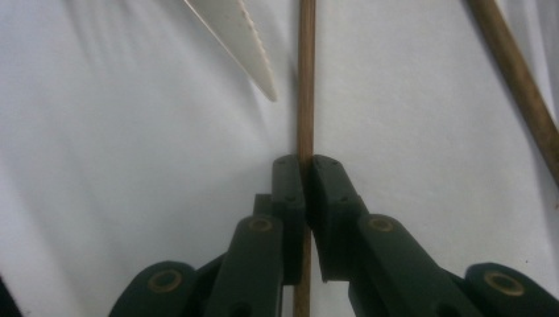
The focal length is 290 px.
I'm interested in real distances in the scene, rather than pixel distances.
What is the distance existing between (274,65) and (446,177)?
8.4 centimetres

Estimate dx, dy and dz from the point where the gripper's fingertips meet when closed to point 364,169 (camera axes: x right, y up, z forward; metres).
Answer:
(0.026, 0.002, 0.003)

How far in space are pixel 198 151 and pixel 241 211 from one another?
2.9cm

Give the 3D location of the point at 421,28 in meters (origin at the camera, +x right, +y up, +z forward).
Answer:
(0.055, 0.050, 0.109)

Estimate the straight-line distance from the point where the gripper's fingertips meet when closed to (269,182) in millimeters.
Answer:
13

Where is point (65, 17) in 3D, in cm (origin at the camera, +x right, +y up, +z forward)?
(-7.4, 4.8, 9.8)

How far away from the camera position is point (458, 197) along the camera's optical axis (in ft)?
0.397

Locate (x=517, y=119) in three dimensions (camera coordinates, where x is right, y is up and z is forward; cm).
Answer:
(9.9, 1.6, 11.8)

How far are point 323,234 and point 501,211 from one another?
3.86 inches

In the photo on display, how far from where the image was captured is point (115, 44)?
0.101 metres

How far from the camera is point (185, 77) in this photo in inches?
4.12

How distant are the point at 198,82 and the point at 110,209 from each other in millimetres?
59

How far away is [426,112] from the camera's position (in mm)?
115

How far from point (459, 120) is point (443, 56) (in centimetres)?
2.7

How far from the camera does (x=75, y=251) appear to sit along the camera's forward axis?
4.34 inches

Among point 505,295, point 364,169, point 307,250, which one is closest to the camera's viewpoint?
point 505,295

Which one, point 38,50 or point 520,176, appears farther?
point 520,176

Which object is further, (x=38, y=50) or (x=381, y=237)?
(x=38, y=50)

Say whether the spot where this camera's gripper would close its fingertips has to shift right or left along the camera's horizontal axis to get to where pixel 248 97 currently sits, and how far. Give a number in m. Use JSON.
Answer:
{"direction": "left", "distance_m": 0.020}

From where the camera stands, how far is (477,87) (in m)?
0.115

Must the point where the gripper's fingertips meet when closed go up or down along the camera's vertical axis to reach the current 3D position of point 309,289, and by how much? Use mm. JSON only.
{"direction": "down", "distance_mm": 38}

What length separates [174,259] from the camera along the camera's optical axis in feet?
0.375

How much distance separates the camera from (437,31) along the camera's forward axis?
0.361 feet

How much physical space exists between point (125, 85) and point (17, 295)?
92 mm

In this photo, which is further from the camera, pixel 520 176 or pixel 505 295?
pixel 520 176

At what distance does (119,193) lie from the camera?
109 mm

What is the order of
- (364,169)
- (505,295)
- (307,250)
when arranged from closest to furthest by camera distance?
(505,295) < (307,250) < (364,169)
